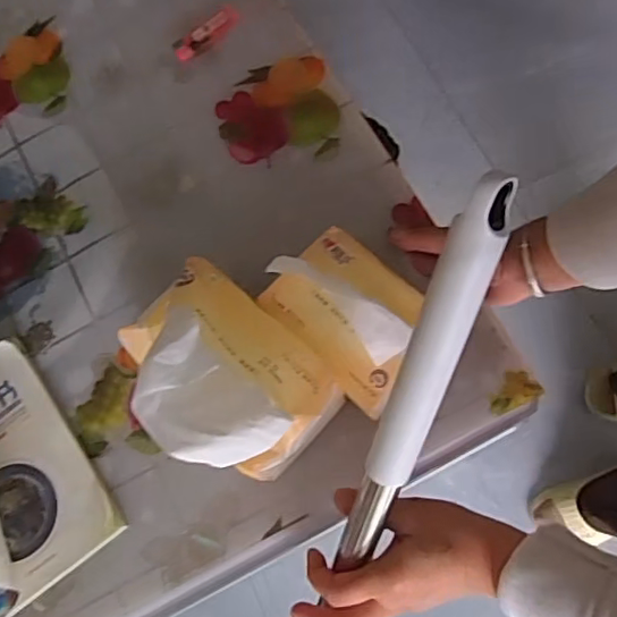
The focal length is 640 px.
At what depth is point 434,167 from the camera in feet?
4.437

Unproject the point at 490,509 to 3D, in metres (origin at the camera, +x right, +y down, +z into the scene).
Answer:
(0.346, 0.382, 1.212)

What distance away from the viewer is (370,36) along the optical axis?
1369mm

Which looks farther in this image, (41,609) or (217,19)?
(217,19)

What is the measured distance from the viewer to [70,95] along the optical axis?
0.678m

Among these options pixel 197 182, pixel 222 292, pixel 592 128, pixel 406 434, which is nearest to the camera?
pixel 406 434

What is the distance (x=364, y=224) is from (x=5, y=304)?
14.19 inches

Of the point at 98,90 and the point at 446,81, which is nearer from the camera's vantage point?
the point at 98,90

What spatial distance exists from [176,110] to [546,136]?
0.974 meters

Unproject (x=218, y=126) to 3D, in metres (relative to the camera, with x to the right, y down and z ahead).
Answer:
(-0.091, -0.183, 0.640)

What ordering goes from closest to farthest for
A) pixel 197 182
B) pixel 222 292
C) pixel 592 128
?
1. pixel 222 292
2. pixel 197 182
3. pixel 592 128

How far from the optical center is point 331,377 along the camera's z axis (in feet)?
1.604

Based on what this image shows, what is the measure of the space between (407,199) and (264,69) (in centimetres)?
20.5

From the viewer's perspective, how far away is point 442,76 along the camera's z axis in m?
1.378

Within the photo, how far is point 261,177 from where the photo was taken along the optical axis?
0.619 metres

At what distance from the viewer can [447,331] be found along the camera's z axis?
0.335 m

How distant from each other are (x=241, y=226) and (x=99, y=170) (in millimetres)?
161

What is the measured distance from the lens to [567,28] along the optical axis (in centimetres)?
139.8

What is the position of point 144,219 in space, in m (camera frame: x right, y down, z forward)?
(-0.161, -0.087, 0.625)

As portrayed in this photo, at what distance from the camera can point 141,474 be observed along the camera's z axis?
1.820 feet

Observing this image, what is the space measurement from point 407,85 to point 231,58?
2.592 ft

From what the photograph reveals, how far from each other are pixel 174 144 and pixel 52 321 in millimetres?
213

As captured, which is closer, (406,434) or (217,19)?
(406,434)
